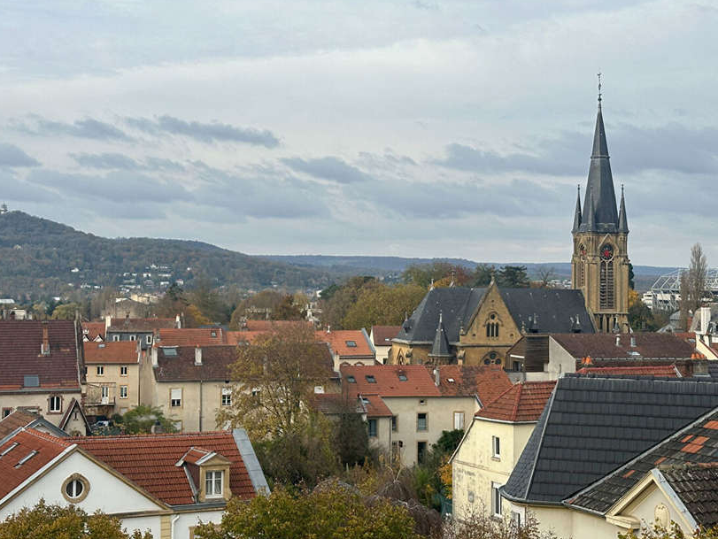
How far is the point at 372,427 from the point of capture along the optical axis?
196ft

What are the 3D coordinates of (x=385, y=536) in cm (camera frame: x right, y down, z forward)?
(53, 536, 2127)

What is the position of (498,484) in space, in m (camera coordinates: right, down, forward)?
(3.57, 5.50, 27.17)

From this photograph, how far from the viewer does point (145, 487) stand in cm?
2805

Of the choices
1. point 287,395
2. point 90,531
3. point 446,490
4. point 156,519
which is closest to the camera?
point 90,531

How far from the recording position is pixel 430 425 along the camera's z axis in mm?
62277

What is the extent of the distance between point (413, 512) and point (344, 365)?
27.1 meters

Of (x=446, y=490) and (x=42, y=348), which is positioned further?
(x=42, y=348)

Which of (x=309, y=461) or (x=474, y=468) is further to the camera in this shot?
(x=309, y=461)

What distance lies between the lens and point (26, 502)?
1034 inches

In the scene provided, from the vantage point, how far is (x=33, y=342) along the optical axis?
60.6 metres

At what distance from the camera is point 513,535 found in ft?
58.4

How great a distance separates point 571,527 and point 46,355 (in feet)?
151

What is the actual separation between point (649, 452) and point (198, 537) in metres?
9.44

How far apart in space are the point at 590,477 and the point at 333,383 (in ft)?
138

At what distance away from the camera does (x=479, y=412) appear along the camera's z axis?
28.5 meters

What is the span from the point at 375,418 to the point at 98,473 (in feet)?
110

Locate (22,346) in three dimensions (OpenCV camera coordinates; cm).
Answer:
(-1936, 444, 6013)

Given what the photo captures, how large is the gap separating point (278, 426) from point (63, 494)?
2637 centimetres

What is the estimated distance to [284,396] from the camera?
2200 inches

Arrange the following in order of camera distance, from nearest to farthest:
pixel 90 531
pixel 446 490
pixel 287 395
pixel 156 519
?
1. pixel 90 531
2. pixel 156 519
3. pixel 446 490
4. pixel 287 395

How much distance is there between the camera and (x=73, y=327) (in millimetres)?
62502

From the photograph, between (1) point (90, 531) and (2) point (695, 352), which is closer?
(1) point (90, 531)
